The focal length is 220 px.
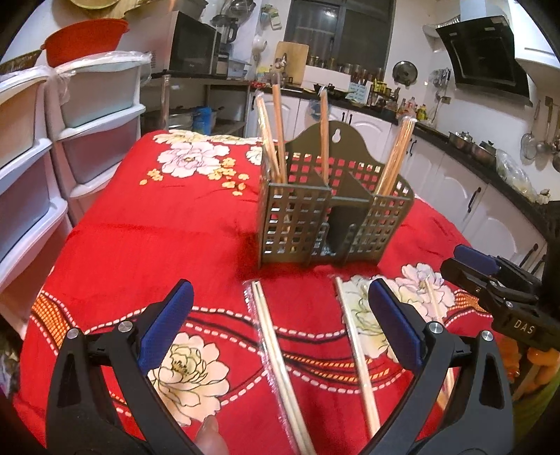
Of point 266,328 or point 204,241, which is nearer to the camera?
point 266,328

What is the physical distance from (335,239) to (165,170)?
1.163 ft

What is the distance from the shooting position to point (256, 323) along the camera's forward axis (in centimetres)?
18.8

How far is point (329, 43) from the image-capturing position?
5.590 ft

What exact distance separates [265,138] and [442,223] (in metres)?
0.433

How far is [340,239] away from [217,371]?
19.5 centimetres

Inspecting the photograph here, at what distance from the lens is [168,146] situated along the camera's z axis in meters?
0.454

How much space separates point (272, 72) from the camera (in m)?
1.733

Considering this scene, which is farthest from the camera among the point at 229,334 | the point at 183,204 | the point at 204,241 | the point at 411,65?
the point at 411,65

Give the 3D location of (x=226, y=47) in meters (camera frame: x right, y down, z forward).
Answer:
(-0.312, -1.035, 0.924)

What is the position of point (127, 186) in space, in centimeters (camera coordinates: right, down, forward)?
(-28.6, -7.0, 32.9)

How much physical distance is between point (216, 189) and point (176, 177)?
92 mm

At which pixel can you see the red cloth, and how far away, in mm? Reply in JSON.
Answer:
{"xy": [147, 238], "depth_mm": 242}

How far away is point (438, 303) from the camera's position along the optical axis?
0.744 feet

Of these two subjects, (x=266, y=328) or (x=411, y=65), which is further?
(x=411, y=65)

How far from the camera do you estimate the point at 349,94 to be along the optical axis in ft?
6.168

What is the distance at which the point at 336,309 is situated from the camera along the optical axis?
0.210 m

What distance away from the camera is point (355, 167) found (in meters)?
0.267
